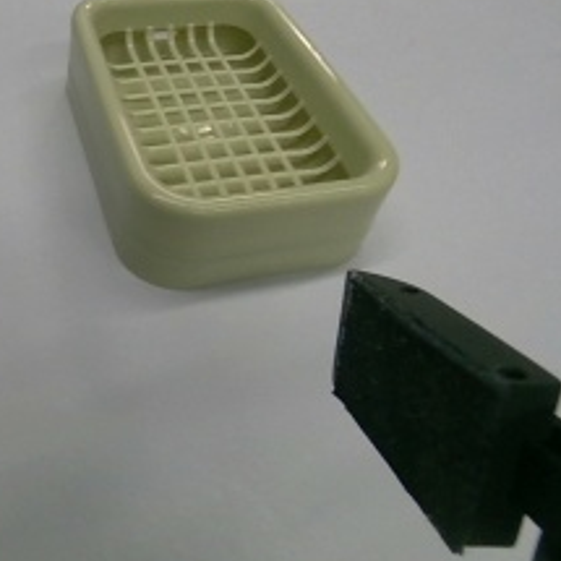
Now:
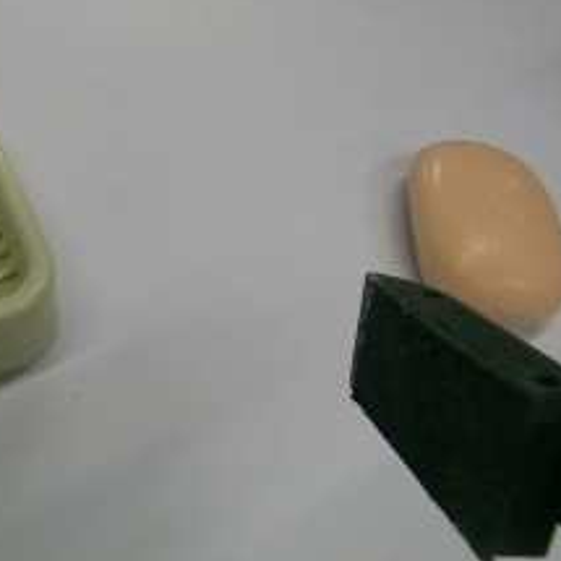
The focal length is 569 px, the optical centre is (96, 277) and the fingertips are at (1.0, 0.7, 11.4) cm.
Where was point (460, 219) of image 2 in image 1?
out of view
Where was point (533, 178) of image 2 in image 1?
out of view
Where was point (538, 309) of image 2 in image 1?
out of view
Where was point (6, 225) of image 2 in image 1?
[332, 122]
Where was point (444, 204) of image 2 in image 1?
out of view
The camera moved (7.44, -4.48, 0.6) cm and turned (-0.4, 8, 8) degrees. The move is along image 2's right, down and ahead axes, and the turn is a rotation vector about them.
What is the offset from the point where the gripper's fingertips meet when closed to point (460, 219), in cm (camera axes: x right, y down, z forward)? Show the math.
Match in image 1: out of view, so can't triangulate
Estimated depth: about 21.6 cm
Right of the camera = (x - centre x) * depth / focal length = (460 - 96) * 21.6 / 569 = 13.8 cm
Down from the camera = (y - centre y) * depth / focal length = (219 - 277) * 21.6 / 569 = -2.2 cm
From the fingertips = (right, down, depth) - fingertips = (13.8, -2.2, 21.6) - (1.0, 0.7, 11.4) = (12.8, -2.9, 10.2) cm
Between the fingers? no
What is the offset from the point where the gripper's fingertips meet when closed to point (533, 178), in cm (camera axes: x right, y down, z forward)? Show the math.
Match in image 1: out of view, so can't triangulate
Estimated depth: about 23.4 cm
Right of the camera: about 18.2 cm
Down from the camera: about -4.1 cm
From the fingertips = (right, down, depth) - fingertips = (18.2, -4.1, 23.4) - (1.0, 0.7, 11.4) = (17.2, -4.8, 12.0) cm
Between the fingers? no
